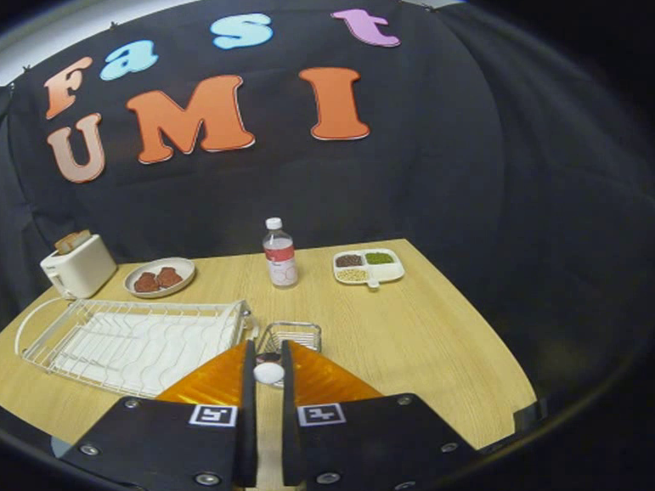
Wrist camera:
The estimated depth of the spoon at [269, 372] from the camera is 11.1 cm.
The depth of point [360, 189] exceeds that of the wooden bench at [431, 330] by 27.1 cm.
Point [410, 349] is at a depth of 37.0 cm.
